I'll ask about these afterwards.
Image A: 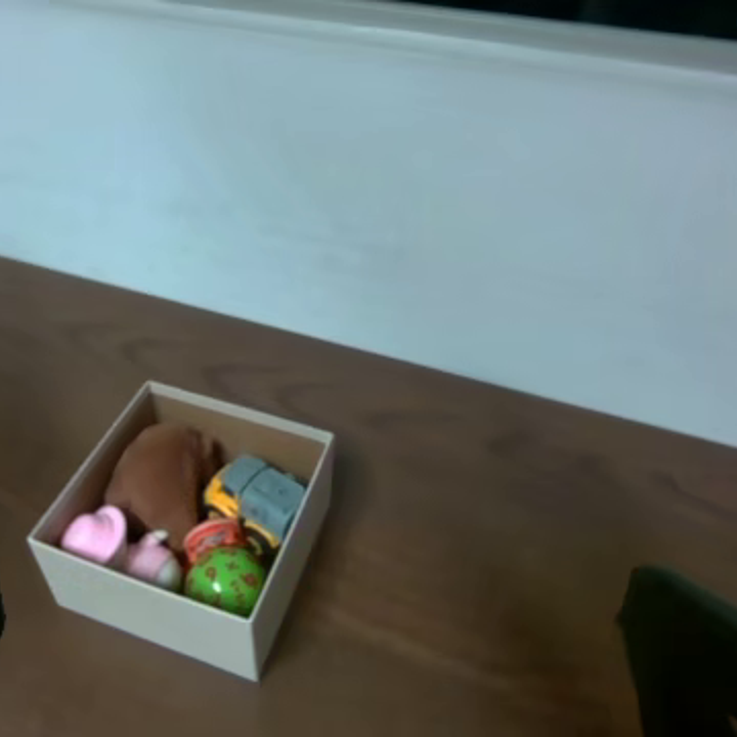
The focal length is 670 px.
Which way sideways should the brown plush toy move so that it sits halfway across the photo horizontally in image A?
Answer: Right.
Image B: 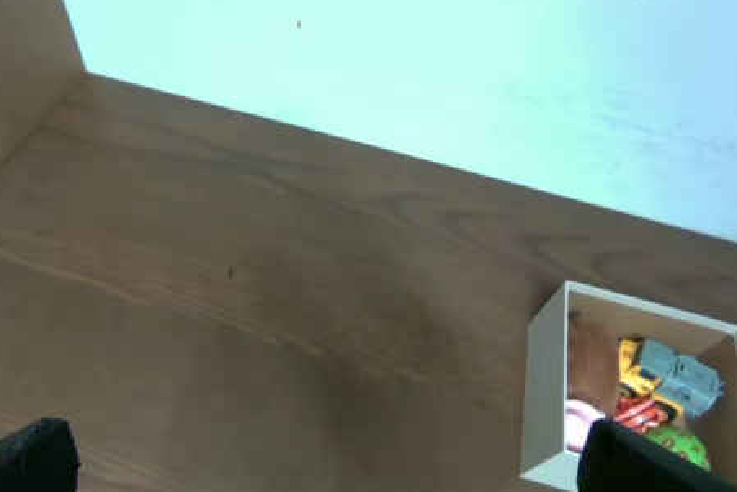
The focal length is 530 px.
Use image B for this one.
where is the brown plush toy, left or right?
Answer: Right.
